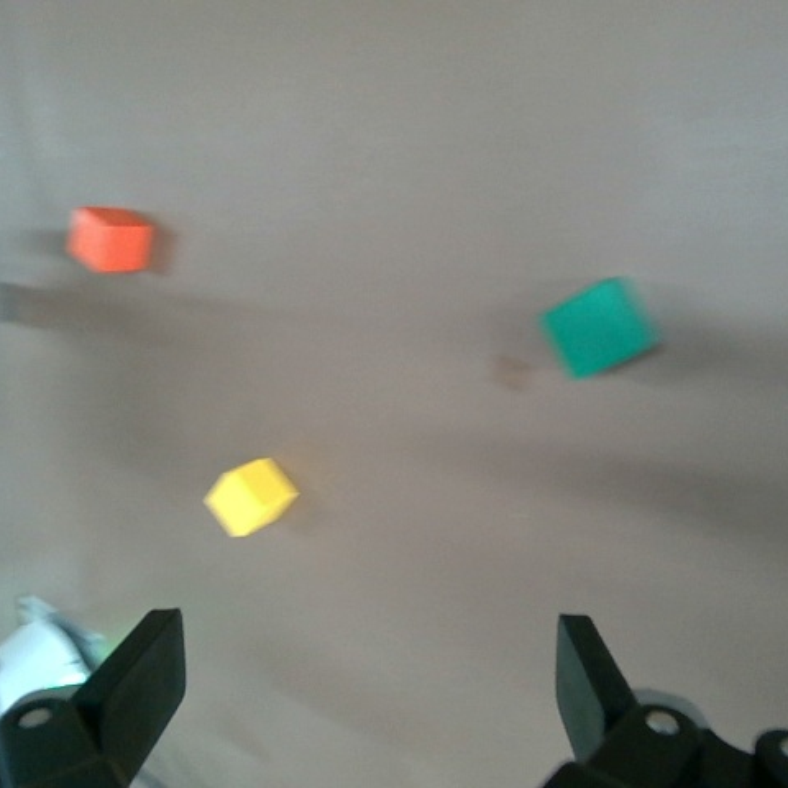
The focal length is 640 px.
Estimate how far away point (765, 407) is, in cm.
40.2
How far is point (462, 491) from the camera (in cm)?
53.3
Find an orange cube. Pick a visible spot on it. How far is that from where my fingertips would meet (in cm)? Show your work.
Where the fingertips would meet: pixel (376, 627), depth ~ 16.4 cm
Orange cube: pixel (109, 238), depth ~ 62.6 cm
Ahead = object depth - fingertip depth = 62.6 - 16.4 = 46.2 cm
Right of the fingertips ~ -29.6 cm
Down from the fingertips ~ -21.6 cm
Straight-line distance = sqrt(ahead**2 + right**2 + down**2) = sqrt(46.2**2 + (-29.6)**2 + (-21.6)**2) = 59.0 cm
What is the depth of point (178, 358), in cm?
67.7
